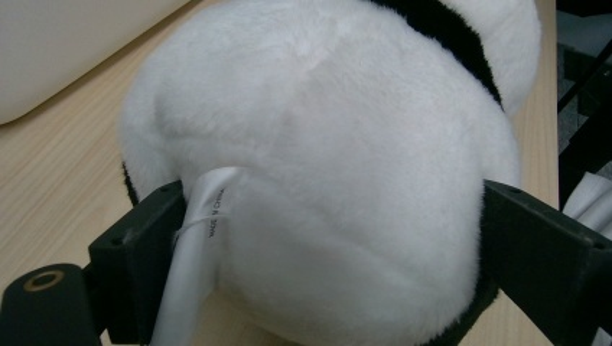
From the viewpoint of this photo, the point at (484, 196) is 8.3cm away.
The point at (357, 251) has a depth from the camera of 6.7cm.
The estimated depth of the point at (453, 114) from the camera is 7.9cm.
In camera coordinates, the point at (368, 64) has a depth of 7.7cm.
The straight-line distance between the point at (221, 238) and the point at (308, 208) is 2.2cm.
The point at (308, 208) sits 6.6cm from the camera.
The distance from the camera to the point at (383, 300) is 6.8cm.
